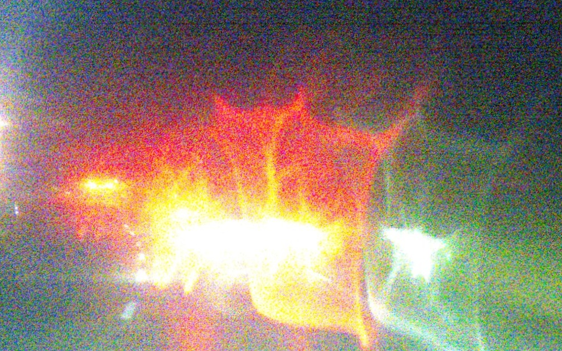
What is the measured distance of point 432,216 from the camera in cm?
3022

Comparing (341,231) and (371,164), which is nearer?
(341,231)

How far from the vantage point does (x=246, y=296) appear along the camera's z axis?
91.1ft

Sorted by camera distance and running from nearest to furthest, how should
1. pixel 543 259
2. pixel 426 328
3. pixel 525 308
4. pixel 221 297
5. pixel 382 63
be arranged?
pixel 426 328 → pixel 525 308 → pixel 221 297 → pixel 543 259 → pixel 382 63

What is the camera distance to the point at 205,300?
2778 centimetres

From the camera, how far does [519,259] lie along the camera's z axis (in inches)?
1209

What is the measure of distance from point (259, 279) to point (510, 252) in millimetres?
5984

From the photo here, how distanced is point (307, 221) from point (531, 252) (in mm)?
4838

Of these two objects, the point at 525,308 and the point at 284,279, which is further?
the point at 284,279

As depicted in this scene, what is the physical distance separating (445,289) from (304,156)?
12.0 ft

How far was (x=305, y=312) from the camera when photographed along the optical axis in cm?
2795

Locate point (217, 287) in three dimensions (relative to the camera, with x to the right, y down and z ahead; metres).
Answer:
(-0.93, 1.63, 27.82)

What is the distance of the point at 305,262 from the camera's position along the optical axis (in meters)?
28.0

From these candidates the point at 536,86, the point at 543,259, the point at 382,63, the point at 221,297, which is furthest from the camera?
the point at 382,63

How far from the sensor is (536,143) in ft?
138

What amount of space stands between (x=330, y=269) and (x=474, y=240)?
9.69 m

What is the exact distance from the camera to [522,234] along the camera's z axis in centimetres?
3644

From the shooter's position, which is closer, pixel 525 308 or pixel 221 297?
pixel 525 308

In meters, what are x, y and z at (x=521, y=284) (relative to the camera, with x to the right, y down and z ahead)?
(3.59, 1.62, 28.28)

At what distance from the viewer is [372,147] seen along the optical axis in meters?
62.9

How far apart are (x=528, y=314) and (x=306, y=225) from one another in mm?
4602

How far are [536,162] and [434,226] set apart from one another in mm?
12644

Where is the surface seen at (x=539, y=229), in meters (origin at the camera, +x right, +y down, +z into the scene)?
(4.99, 1.04, 36.71)
